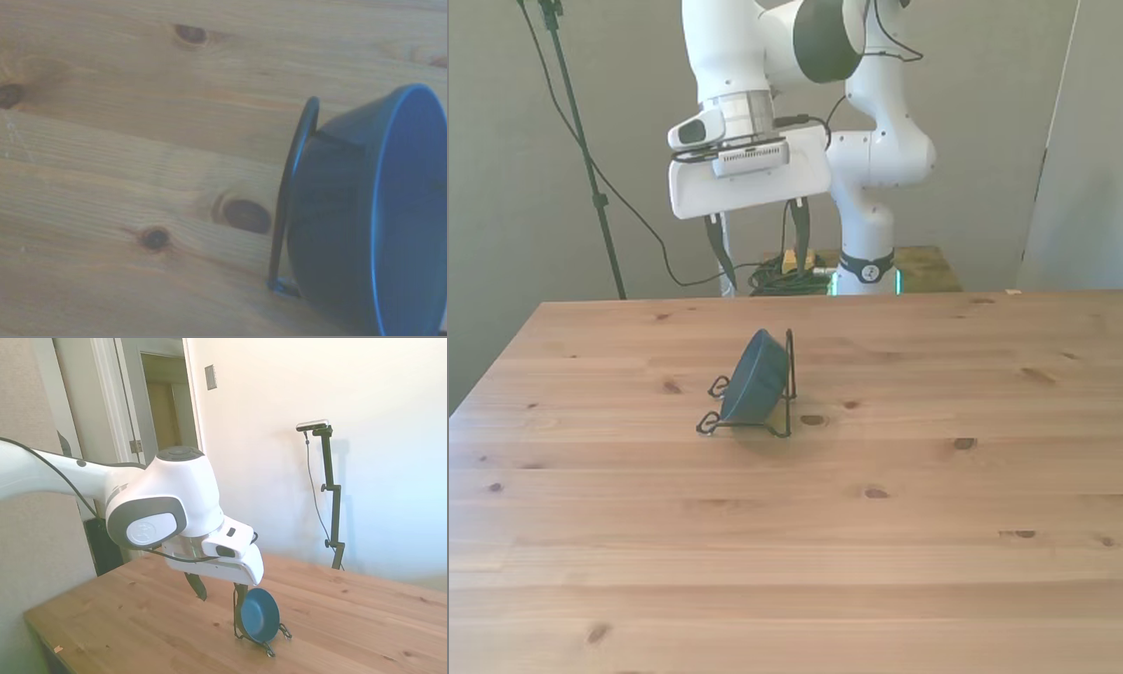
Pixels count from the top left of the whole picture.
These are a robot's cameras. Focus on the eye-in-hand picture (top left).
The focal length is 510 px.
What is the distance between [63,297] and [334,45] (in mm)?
246

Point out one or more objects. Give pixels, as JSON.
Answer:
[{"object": "bowl", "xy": [376, 235]}]

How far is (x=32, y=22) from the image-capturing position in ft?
1.28

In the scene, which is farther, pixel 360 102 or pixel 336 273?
pixel 360 102

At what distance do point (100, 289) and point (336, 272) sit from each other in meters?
0.16

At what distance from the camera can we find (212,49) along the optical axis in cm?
37.0

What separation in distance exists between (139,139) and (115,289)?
0.10 m

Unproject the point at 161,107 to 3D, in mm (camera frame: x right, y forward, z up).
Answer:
(-43, 356, 42)

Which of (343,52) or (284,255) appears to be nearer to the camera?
(284,255)

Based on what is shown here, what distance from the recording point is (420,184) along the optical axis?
0.956 feet

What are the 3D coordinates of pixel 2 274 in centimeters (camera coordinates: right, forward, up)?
(-13.6, 31.9, -6.6)

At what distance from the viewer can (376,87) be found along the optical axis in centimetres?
34.9

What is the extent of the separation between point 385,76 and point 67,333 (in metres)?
0.26

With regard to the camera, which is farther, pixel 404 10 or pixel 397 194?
pixel 404 10

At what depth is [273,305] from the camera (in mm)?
300

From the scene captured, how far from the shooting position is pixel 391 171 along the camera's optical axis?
29.4 centimetres

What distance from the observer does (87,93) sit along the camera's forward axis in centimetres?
36.4

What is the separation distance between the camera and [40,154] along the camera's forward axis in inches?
13.72
